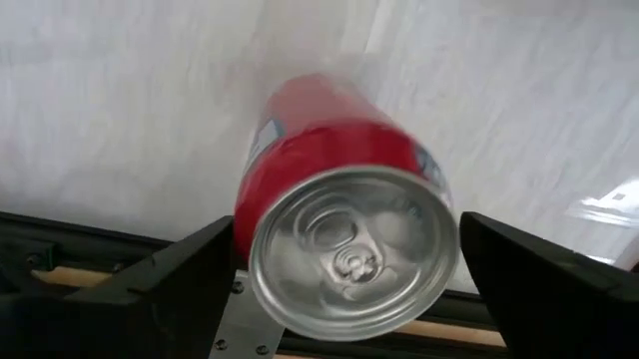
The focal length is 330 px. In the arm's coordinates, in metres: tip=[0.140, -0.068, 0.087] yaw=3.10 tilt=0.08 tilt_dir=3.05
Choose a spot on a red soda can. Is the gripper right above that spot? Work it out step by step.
Red soda can: pixel (346, 240)
Where the gripper would land: (350, 235)
Error right in the image ≈ -0.003 m
Error up in the image ≈ 0.005 m
Image right, in the arm's axes = (cos(yaw), sin(yaw)) = (cos(3.10), sin(3.10)) = (-0.999, 0.042)
Image up, in the arm's axes = (-sin(yaw), cos(yaw)) = (-0.042, -0.999)
Move = error right × image right + error up × image up = -0.003 × (-0.999, 0.042) + 0.005 × (-0.042, -0.999) = (0.003, -0.005) m
New position = tip + move = (0.140, -0.068) + (0.003, -0.005) = (0.143, -0.073) m
Distance to move = √(0.003² + (-0.005)²) = 0.006 m
Lined up (within 0.02 m)? 0.006 < 0.02, so yes
